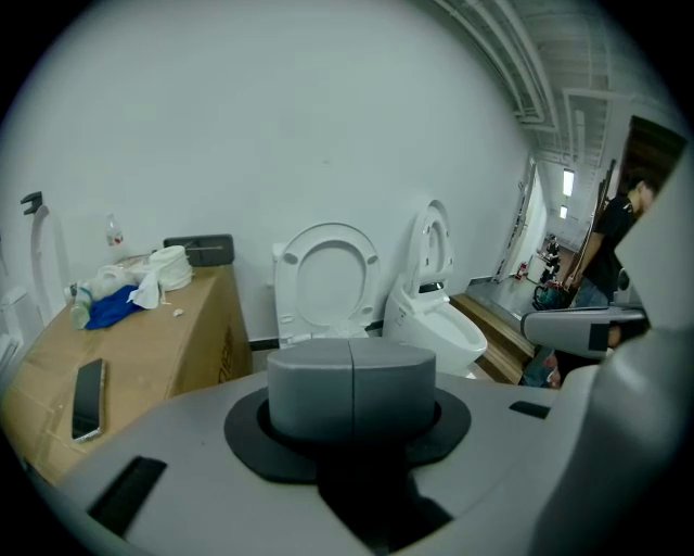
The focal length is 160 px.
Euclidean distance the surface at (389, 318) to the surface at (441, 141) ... 1.199 meters.
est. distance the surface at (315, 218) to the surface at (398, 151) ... 0.567 meters.
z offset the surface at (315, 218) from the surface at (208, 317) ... 0.374 meters.
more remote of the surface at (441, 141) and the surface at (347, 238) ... The surface at (441, 141).
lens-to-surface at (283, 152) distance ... 0.524 meters.
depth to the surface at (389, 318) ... 1.040 meters.
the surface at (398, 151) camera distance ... 0.701 meters.
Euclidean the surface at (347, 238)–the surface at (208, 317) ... 0.443 meters.
